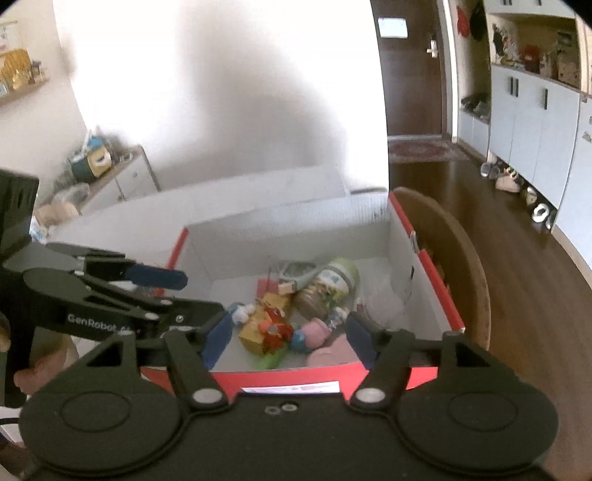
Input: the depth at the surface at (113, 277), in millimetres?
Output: Looks like 194 millimetres.
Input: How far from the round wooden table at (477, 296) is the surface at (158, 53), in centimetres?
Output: Somewhere around 150.2 centimetres.
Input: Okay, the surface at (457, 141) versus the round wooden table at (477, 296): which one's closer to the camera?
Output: The round wooden table at (477, 296), by the look of it.
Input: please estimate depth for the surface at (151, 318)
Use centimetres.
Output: 13.4 centimetres, roughly.
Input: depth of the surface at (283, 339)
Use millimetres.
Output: 297 millimetres from the camera.
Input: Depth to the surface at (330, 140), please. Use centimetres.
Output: I'd estimate 126.7 centimetres.
